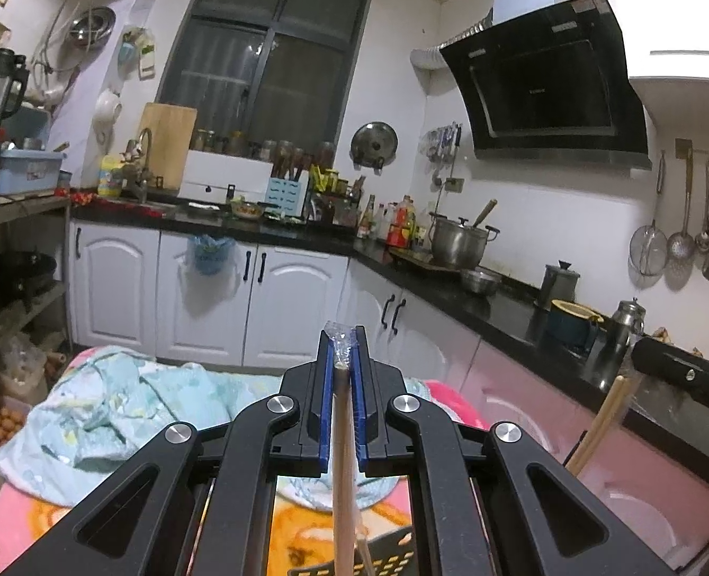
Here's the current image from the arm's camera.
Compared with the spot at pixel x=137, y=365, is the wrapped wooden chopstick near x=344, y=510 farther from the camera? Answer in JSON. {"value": false}
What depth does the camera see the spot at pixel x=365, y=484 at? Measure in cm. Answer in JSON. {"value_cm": 39.2}
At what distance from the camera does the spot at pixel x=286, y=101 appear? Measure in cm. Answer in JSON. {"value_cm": 172.5}
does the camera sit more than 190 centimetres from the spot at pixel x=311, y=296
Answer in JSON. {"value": false}
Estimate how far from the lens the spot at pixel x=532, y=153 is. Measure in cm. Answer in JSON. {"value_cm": 118.6}
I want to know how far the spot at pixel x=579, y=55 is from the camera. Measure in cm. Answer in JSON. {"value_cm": 66.8}
